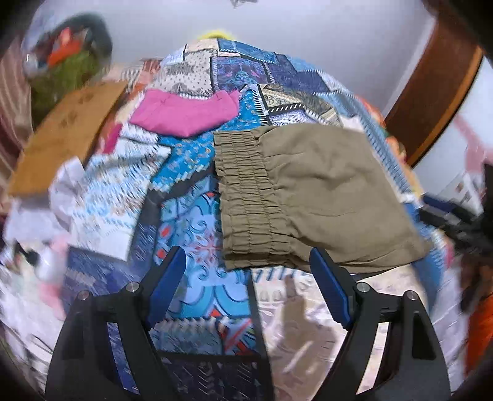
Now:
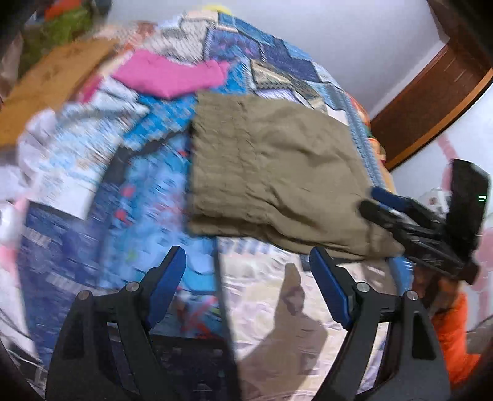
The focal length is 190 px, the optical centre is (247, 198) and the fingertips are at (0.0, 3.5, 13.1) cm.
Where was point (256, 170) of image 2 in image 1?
[276, 206]
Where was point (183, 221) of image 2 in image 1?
[217, 257]
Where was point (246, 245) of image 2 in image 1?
[275, 273]
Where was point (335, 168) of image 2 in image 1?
[353, 185]
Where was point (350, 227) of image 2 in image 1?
[371, 242]
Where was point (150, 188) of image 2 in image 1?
[184, 230]
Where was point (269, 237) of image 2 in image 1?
[295, 264]
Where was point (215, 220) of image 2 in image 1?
[245, 256]
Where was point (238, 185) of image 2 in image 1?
[261, 223]
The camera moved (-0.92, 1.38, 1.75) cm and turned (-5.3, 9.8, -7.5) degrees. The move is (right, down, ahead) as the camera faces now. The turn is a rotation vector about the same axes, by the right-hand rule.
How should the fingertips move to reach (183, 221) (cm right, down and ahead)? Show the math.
Match in image 1: (217, 257)
Lens distortion: too large to triangulate
Depth ≈ 13.6 cm
Right of the camera ≈ -4.8 cm
Down from the camera ≈ 1.7 cm
Offset = (right, down, depth) - fingertips = (-4.8, 1.7, 13.6) - (0.0, 3.5, 13.1) = (-4.8, -1.8, 0.5) cm
Would closing now pinch that exact spot? maybe
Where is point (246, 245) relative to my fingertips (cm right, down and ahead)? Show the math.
Match in image 1: (275, 273)
Lens distortion: too large to triangulate
Depth ≈ 13.3 cm
Right of the camera = (x - centre x) · depth / focal length = (246 - 247) · 13.3 / 190 = -0.1 cm
Down from the camera = (y - centre y) · depth / focal length = (245 - 198) · 13.3 / 190 = 3.3 cm
Offset = (right, down, depth) - fingertips = (-0.1, 3.3, 13.3) - (0.0, 3.5, 13.1) = (-0.1, -0.2, 0.2) cm
Would closing now pinch that exact spot? yes
